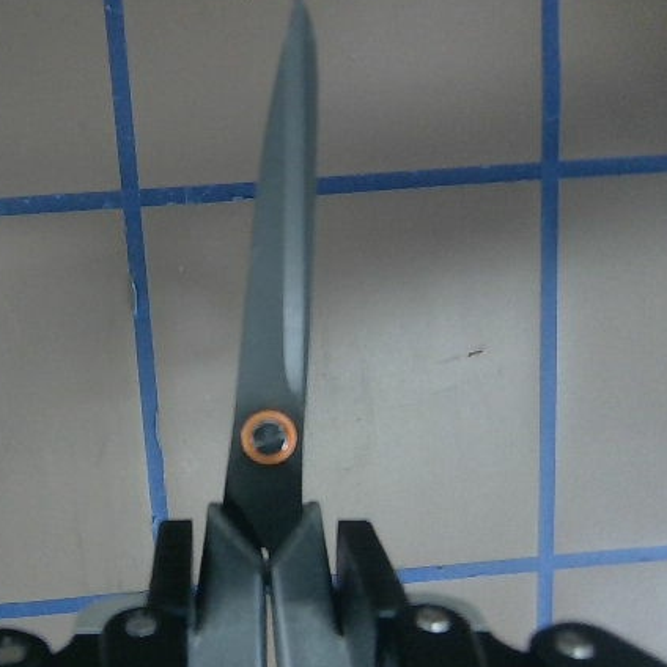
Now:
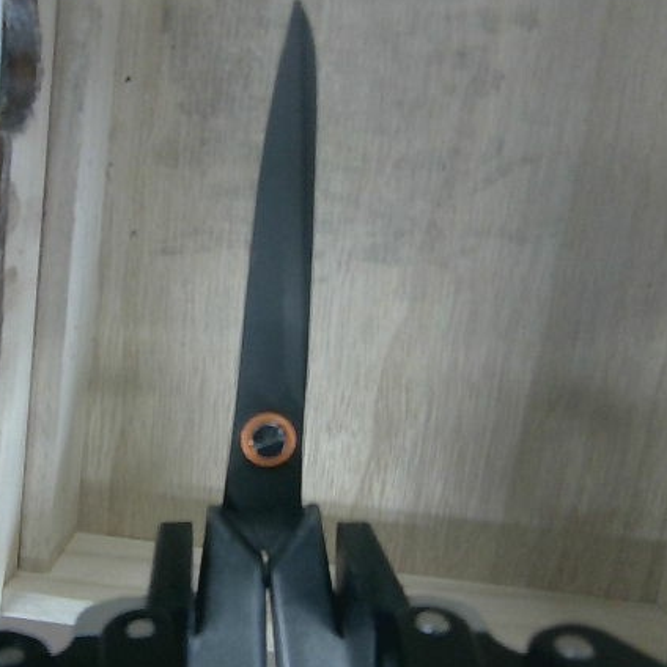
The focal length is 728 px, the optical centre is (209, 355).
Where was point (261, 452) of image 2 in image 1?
moved
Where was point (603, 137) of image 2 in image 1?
out of view
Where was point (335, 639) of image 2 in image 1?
moved
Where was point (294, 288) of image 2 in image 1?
moved
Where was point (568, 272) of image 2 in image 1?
out of view
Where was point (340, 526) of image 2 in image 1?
on the gripper
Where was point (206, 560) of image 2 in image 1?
on the gripper
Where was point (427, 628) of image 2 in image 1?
on the gripper
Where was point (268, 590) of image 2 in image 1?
moved
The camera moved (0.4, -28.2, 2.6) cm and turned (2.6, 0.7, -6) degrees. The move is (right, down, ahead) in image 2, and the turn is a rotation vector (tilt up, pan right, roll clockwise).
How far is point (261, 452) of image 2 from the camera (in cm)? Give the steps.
In image 1: it moved, so can't triangulate
Estimated depth ≈ 14.5 cm
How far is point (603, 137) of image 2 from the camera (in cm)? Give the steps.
In image 1: out of view, so can't triangulate
Estimated depth ≈ 23.4 cm
